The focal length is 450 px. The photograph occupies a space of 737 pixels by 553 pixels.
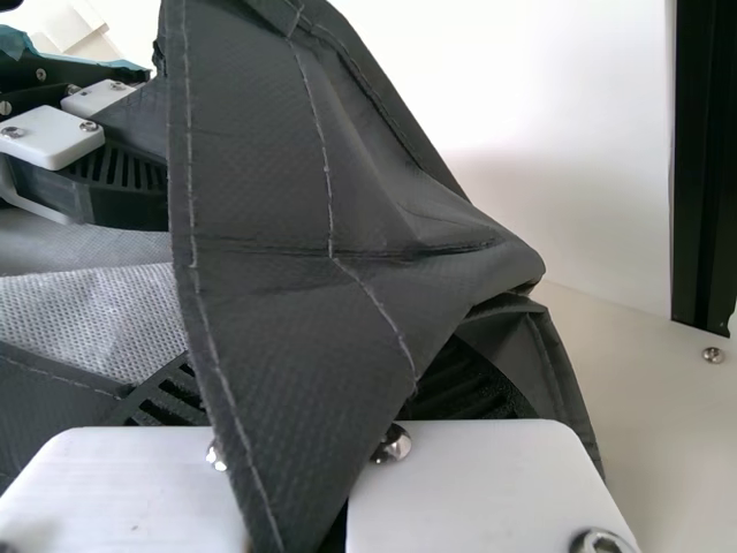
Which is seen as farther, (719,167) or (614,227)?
(614,227)

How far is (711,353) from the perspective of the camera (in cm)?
34.1

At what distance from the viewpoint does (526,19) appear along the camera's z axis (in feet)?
0.87

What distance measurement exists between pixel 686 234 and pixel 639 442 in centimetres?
15.1

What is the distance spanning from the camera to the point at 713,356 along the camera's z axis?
33.9 centimetres

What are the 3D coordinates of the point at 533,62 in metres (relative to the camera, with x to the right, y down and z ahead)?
(0.103, -0.134, 0.282)

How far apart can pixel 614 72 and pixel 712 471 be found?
0.862 feet

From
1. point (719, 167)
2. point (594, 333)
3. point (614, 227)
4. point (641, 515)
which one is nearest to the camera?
point (719, 167)

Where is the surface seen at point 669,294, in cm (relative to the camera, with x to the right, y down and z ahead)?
(23.6, 1.5, 35.3)

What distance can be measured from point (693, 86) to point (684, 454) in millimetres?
238

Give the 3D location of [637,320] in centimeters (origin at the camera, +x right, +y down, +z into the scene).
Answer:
(22.9, 3.8, 38.3)

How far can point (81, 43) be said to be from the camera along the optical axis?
806 mm

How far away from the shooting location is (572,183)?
0.34 metres

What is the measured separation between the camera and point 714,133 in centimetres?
24.0

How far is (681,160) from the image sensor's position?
0.865 ft

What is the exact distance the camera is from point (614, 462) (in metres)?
0.32

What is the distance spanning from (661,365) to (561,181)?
0.541ft

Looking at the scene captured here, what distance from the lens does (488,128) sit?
0.35 meters

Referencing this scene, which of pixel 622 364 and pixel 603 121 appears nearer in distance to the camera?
pixel 603 121

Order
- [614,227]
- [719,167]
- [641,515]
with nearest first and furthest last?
[719,167] → [641,515] → [614,227]

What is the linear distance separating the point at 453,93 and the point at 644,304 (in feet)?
0.78

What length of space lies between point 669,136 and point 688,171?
25 millimetres

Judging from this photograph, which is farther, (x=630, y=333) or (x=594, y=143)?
(x=630, y=333)
